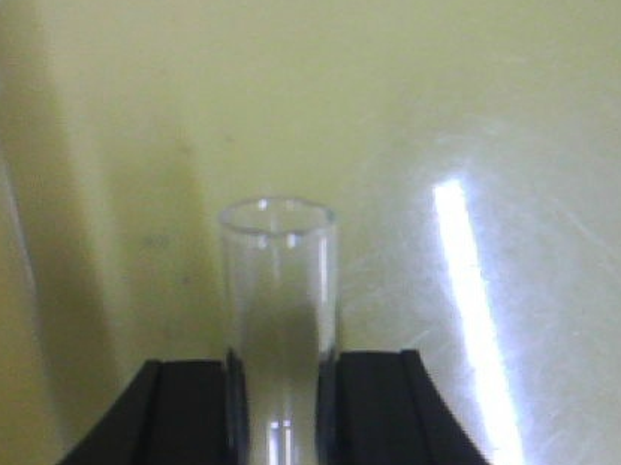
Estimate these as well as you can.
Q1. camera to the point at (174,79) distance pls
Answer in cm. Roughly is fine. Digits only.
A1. 14

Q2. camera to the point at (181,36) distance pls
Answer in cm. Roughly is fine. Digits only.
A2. 14

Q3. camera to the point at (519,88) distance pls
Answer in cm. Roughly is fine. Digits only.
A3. 15

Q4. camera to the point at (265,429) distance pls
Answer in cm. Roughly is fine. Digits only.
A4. 12

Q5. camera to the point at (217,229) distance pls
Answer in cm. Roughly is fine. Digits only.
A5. 15

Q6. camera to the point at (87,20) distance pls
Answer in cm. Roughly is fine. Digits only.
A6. 14

